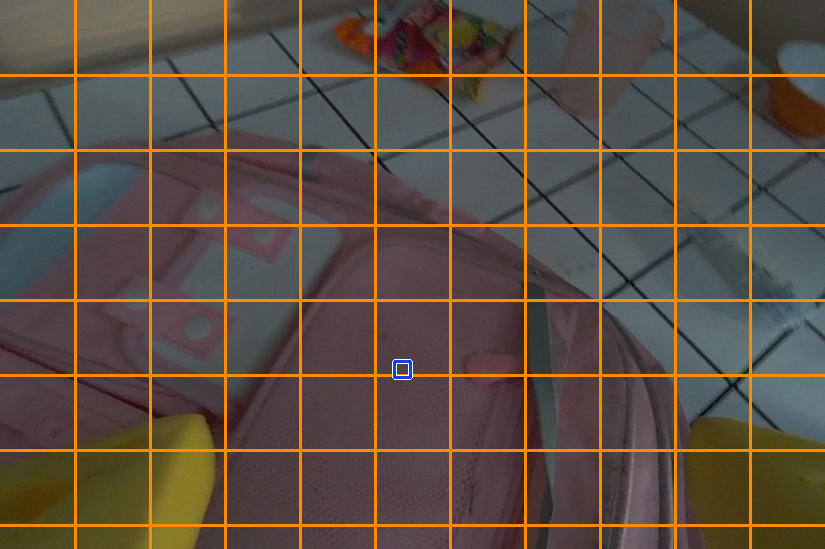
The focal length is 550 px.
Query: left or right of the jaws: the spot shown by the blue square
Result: left
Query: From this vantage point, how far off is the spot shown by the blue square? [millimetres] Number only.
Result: 245
